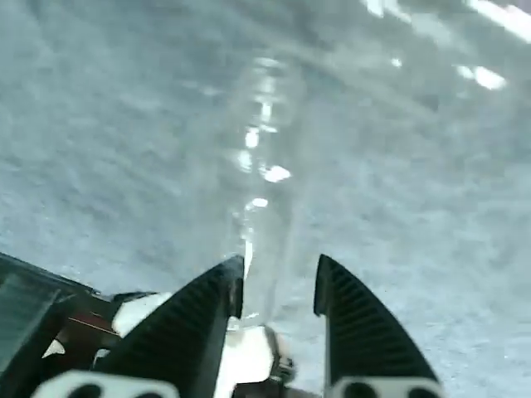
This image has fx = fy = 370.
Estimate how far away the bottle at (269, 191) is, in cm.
15.5
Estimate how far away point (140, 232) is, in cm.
18.9
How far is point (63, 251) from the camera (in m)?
0.219
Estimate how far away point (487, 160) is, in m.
0.122
